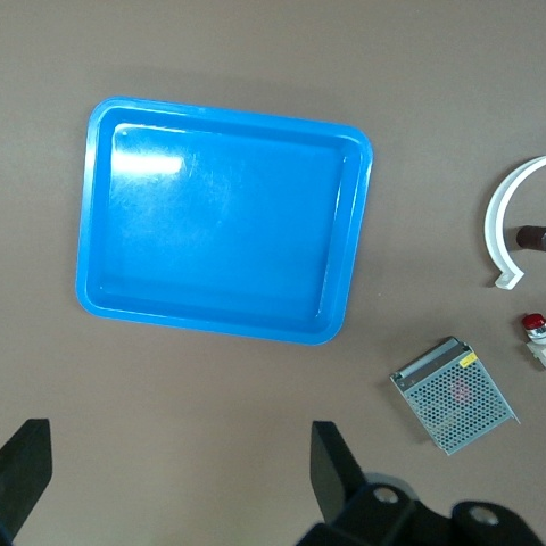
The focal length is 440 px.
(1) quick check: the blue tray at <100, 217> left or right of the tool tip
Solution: Left.
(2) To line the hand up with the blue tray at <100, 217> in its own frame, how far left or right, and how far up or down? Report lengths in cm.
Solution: Left 12.4 cm, then up 10.3 cm.
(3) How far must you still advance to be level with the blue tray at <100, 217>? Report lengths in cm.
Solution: ~39.2 cm.
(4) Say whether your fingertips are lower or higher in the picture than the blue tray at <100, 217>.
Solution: Lower.
